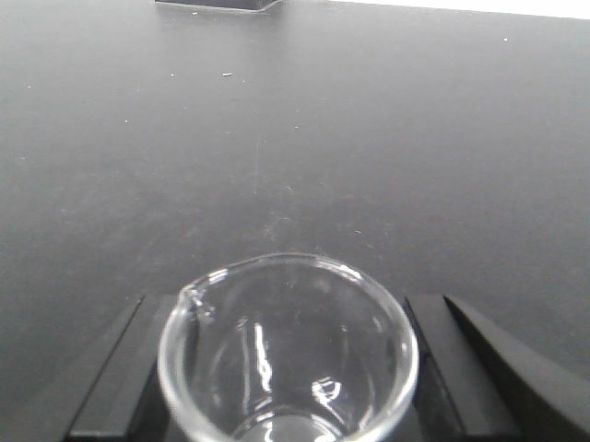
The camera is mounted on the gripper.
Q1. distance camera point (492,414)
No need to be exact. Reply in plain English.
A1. Approximately 0.07 meters.

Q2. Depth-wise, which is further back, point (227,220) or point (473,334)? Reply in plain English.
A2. Point (227,220) lies farther out.

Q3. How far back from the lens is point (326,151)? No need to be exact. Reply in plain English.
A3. Depth: 0.30 meters.

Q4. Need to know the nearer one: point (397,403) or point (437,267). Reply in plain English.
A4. Point (397,403) is nearer the lens.

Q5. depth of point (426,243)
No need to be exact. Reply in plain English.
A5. It's 0.23 meters away.

